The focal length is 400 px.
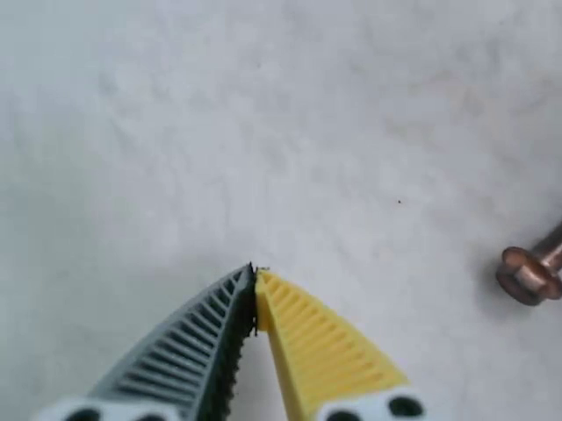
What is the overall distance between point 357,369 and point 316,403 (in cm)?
1.3

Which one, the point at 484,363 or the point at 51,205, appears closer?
the point at 484,363

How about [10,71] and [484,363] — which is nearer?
[484,363]

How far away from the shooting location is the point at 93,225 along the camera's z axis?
159mm

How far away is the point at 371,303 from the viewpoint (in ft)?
0.46

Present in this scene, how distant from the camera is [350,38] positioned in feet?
0.52

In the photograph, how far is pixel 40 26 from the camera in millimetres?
183

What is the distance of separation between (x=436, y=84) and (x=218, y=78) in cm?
8.6

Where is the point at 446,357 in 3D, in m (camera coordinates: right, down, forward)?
(0.055, 0.048, 0.132)

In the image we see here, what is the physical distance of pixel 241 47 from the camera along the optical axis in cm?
16.6

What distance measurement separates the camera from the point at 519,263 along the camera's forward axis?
0.12 meters

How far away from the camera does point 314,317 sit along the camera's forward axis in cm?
10.4

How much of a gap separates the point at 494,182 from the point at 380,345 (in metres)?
0.07

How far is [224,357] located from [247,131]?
0.09m

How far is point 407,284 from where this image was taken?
0.14m

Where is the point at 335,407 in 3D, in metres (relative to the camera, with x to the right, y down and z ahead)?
(0.010, 0.037, 0.075)

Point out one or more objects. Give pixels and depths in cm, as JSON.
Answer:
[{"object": "bolt", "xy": [531, 273], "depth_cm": 12.2}]
